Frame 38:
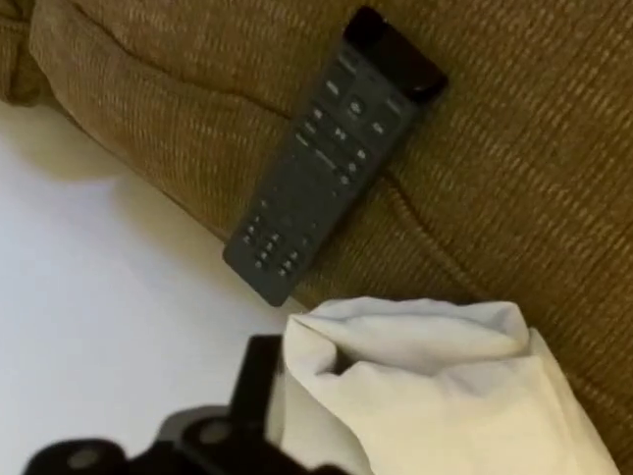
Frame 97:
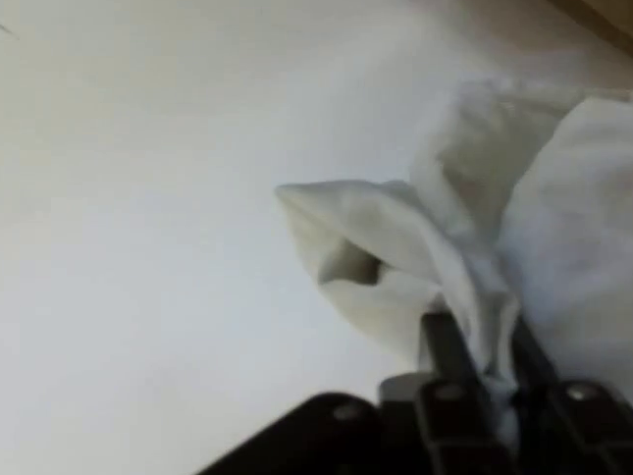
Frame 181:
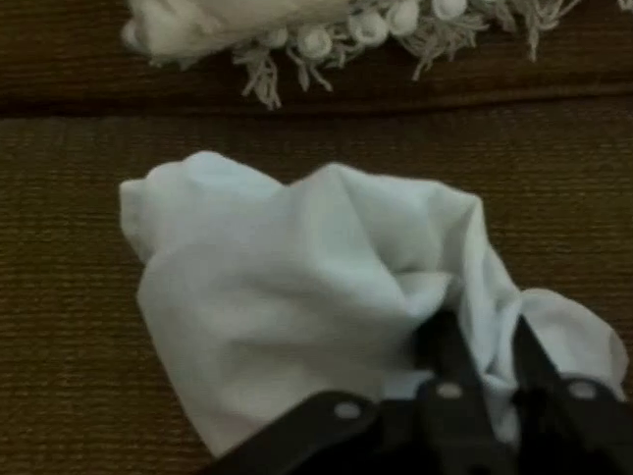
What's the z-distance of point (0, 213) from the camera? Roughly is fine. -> 31 cm
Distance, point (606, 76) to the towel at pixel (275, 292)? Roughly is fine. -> 24 cm
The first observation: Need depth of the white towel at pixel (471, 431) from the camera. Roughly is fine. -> 26 cm
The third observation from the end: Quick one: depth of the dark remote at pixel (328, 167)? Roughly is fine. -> 33 cm
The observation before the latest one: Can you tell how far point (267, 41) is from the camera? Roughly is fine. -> 62 cm
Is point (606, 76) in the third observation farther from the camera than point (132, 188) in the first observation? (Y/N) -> N
